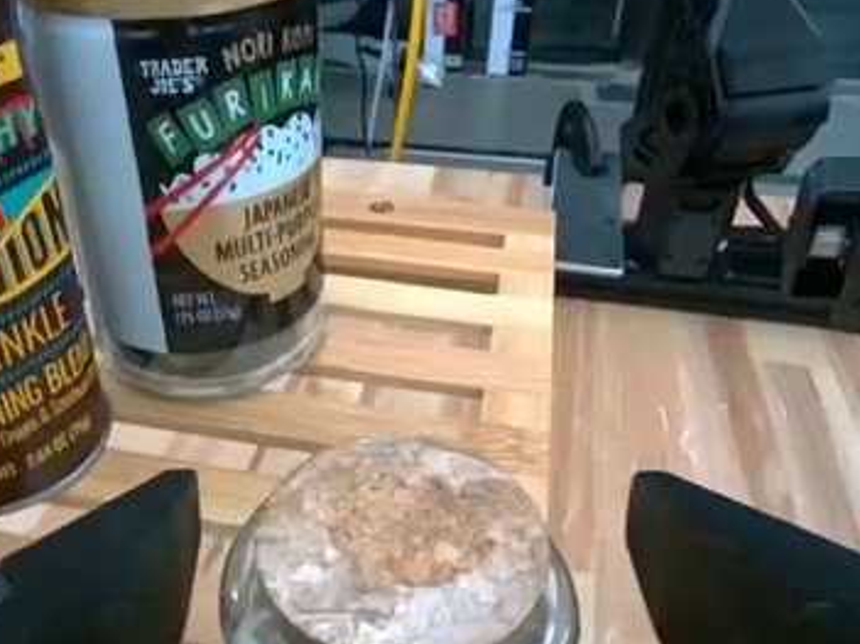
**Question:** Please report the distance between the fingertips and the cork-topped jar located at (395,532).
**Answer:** I estimate 2.5 centimetres.

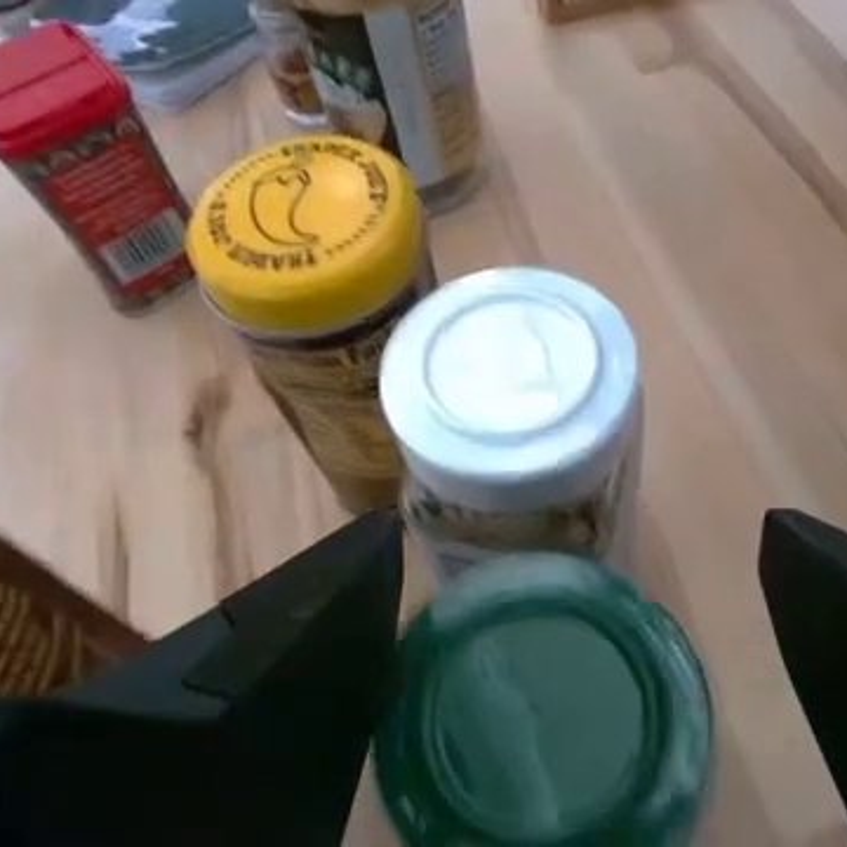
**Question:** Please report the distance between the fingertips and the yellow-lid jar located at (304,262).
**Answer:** I estimate 8.2 centimetres.

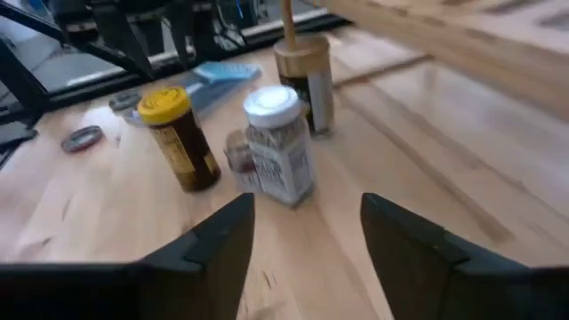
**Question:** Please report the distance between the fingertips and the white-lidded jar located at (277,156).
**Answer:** I estimate 13.4 centimetres.

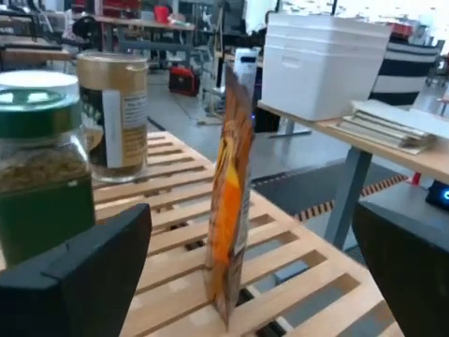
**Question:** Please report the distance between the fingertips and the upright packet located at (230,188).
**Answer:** I estimate 2.6 centimetres.

